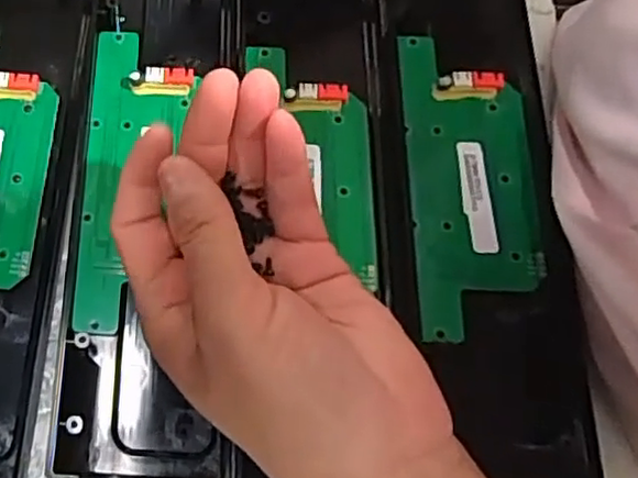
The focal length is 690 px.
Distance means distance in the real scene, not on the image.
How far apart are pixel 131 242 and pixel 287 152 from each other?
61 mm

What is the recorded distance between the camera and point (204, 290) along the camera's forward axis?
19.4 centimetres

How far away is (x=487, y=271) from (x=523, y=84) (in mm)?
92

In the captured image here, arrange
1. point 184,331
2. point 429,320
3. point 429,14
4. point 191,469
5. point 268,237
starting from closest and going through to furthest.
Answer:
point 184,331 < point 268,237 < point 191,469 < point 429,320 < point 429,14

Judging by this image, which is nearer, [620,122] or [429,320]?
[620,122]

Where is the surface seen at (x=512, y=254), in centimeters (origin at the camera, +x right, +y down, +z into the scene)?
(7.5, 0.5, 31.4)

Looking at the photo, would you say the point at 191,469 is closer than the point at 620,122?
No

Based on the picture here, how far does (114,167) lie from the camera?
0.940 feet

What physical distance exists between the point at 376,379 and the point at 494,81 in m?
0.17

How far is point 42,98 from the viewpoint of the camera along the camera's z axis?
288 mm

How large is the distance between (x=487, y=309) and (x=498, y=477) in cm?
6.6

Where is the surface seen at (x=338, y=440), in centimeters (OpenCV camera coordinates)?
(0.3, 5.2, 19.4)

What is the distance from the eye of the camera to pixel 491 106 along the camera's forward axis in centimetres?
33.3

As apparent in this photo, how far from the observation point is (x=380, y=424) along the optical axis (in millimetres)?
201

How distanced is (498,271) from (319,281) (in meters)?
0.11

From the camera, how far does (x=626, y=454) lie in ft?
1.03

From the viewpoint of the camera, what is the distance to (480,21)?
34.3 centimetres

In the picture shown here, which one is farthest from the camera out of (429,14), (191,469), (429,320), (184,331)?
(429,14)

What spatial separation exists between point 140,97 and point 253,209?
0.10m

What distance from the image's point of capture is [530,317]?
1.054 feet

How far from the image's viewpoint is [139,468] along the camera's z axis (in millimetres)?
264

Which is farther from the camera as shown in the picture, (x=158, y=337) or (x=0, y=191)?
(x=0, y=191)

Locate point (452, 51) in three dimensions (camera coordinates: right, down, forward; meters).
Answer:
(0.059, -0.089, 0.340)
